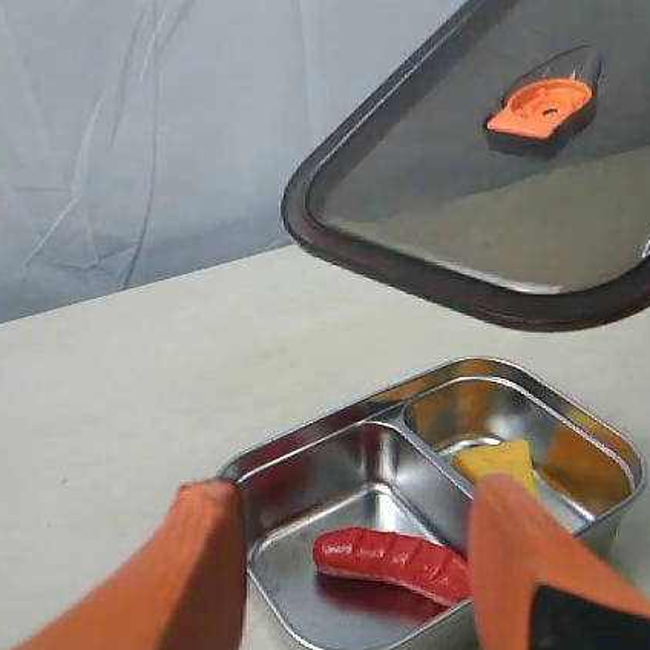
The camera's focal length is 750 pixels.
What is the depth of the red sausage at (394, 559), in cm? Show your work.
Physical size ≈ 2.7 cm
Endpoints: (388, 582), (401, 533)
Size in the image = √((401 - 388)² + (582 - 533)²) = 51 px
Distance from the camera = focal length · physical size / size in the image = 750 · 2.7 / 51 = 39.7 cm
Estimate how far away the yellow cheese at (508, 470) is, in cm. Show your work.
Physical size ≈ 4.1 cm
Endpoints: (467, 477), (532, 466)
Size in the image = √((532 - 467)² + (477 - 466)²) = 66 px
Distance from the camera = focal length · physical size / size in the image = 750 · 4.1 / 66 = 46.6 cm
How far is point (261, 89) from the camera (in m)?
0.757
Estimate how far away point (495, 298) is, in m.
0.177
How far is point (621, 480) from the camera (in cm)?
43.0
